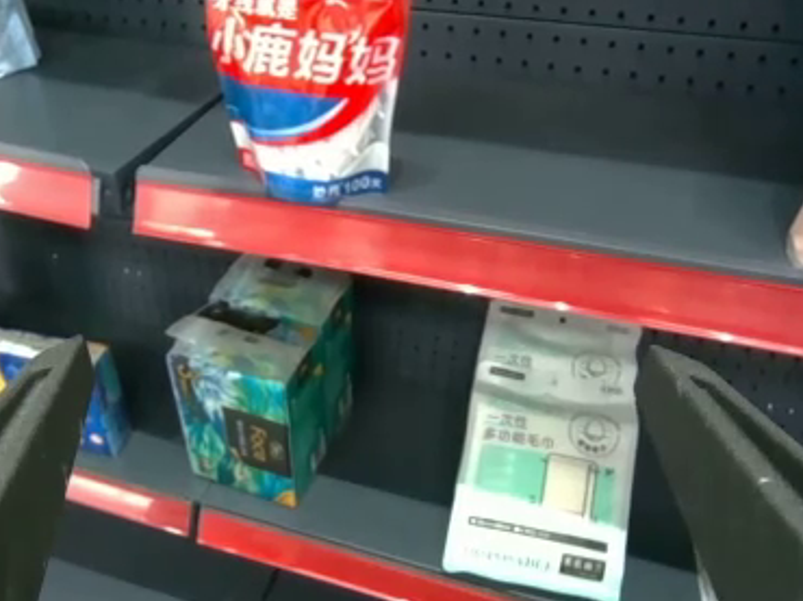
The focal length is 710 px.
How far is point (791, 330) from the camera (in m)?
0.42
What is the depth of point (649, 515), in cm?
76.8
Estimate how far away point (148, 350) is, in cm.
91.7
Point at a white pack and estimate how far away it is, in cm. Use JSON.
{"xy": [541, 504], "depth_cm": 69.8}
